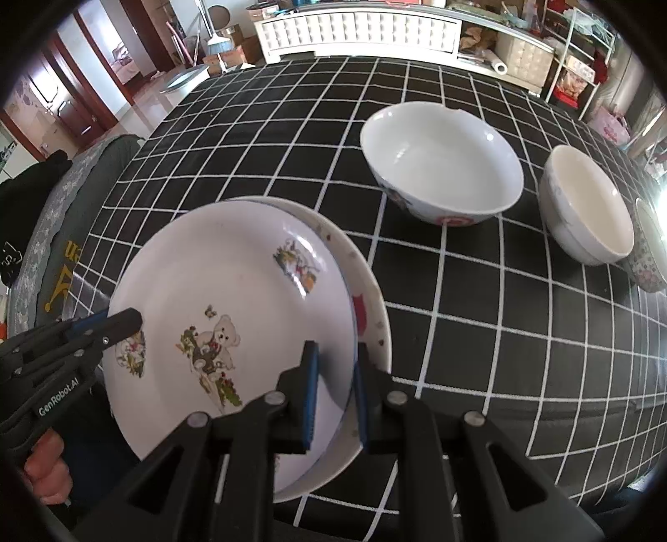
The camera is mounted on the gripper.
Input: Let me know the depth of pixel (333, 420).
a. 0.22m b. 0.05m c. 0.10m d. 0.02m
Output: c.
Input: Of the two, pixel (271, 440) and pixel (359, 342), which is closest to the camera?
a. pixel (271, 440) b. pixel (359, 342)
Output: a.
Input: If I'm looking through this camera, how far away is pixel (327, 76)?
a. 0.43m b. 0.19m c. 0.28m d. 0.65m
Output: c.
